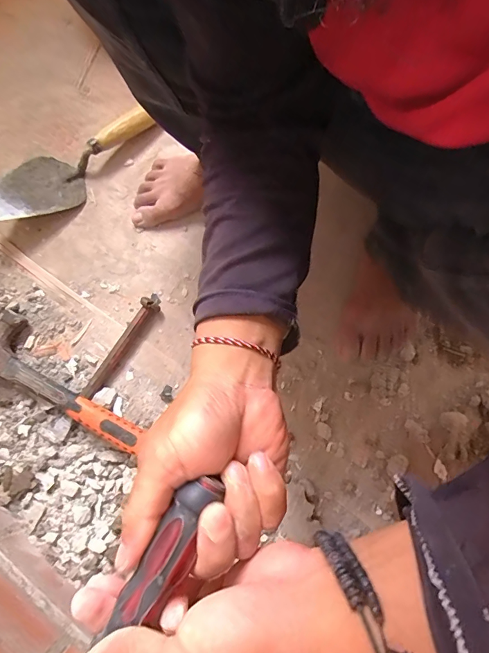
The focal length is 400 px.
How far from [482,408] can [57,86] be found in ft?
2.621

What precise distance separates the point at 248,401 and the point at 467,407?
40.3 cm

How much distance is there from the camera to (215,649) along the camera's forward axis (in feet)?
0.525

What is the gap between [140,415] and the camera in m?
0.508

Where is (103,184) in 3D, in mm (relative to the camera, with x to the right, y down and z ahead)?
(-209, -211, 593)

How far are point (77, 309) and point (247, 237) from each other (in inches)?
13.77

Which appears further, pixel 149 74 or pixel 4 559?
pixel 4 559

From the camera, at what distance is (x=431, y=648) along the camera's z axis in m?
0.158

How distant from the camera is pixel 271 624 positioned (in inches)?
6.58

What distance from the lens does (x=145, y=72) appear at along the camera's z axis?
35.9 cm

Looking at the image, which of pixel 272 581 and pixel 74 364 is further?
pixel 74 364

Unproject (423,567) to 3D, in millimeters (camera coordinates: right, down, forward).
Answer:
(77, 104, 173)

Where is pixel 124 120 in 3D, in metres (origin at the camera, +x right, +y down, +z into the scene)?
(-0.174, -0.298, 0.581)

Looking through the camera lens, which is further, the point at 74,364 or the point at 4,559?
the point at 74,364

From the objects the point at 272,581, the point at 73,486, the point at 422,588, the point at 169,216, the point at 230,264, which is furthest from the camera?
the point at 169,216

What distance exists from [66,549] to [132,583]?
1.066ft

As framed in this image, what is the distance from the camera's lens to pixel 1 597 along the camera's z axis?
368 mm

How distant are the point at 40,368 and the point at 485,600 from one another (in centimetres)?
51.2

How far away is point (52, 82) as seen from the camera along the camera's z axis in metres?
0.657

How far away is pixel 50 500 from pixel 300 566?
389 millimetres

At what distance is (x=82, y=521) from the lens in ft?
1.530

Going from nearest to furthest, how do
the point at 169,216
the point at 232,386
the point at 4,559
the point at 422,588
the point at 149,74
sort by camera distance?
the point at 422,588 < the point at 232,386 < the point at 149,74 < the point at 4,559 < the point at 169,216

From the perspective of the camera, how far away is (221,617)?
169 millimetres
